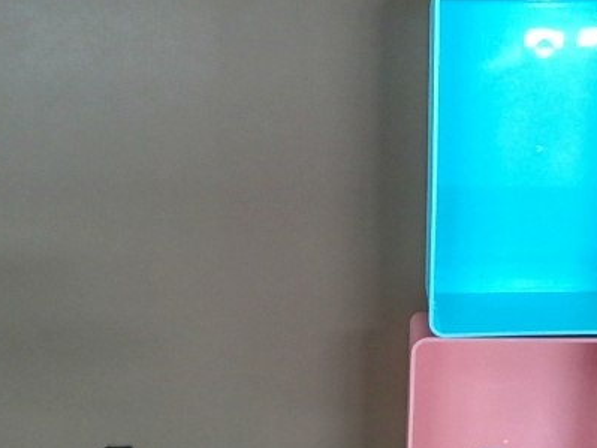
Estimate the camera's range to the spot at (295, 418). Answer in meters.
0.648 m.
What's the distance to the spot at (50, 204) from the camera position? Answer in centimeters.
62.7 cm.
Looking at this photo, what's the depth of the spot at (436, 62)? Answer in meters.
0.470 m.
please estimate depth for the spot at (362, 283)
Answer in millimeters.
613 mm.
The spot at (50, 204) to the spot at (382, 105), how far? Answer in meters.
0.359 m.
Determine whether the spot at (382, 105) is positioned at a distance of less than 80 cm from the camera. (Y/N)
Y.
